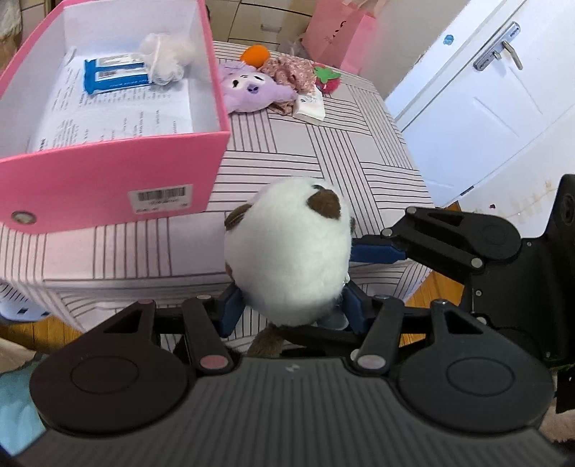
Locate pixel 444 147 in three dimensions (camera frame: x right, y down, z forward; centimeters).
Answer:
(61.6, -30.5, 92.2)

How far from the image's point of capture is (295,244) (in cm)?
11.9

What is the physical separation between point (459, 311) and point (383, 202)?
0.282m

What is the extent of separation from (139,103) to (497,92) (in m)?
1.018

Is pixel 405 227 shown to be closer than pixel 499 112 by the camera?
Yes

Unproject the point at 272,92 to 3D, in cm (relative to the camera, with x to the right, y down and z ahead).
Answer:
(-2.3, -16.3, 30.8)

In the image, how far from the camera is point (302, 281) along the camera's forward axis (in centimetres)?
12.0

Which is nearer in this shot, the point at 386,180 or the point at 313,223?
the point at 313,223

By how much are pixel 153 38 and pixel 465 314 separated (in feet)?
1.211

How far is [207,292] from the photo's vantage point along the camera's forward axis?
0.225m

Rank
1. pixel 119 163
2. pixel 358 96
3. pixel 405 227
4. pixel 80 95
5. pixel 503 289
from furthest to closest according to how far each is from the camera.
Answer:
pixel 358 96 > pixel 80 95 > pixel 405 227 > pixel 119 163 > pixel 503 289

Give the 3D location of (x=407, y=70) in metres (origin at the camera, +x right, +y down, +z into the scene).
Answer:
(0.321, -0.418, 0.601)

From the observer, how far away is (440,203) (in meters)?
1.452

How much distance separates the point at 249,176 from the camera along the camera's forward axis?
0.283 metres

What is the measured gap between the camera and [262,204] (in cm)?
12.5

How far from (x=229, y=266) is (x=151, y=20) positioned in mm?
358

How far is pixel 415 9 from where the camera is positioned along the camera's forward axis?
0.516 m

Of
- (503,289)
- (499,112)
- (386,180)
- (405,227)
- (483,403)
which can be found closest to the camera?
(483,403)

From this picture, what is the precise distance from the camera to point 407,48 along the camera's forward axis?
1.903 ft

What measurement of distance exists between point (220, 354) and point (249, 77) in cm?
32.2

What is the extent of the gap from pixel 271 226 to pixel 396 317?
2.61 inches

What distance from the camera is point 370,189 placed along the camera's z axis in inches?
13.84

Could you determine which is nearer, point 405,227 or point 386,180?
point 405,227
